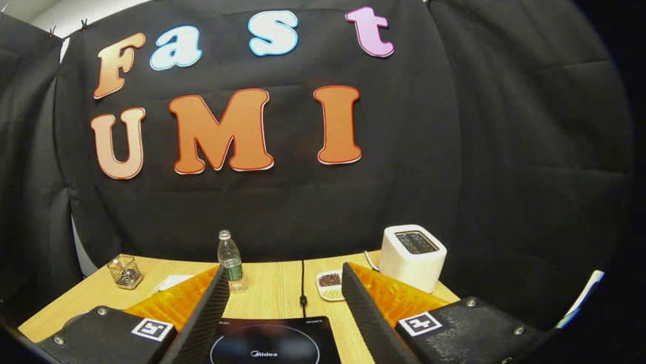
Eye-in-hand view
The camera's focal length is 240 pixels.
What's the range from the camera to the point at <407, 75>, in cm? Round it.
79 centimetres
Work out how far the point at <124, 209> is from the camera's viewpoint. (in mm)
706 millimetres
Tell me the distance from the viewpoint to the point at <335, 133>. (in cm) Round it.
79 centimetres
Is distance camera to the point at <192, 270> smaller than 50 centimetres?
No
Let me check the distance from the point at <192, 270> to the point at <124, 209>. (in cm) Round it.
41 centimetres
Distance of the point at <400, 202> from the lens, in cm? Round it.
87 centimetres
